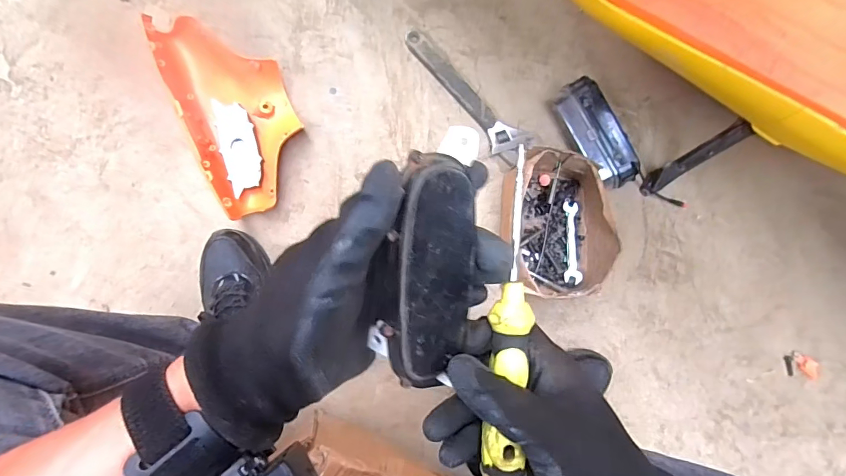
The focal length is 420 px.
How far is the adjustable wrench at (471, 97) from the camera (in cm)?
70.2
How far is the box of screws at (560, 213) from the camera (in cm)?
66.2
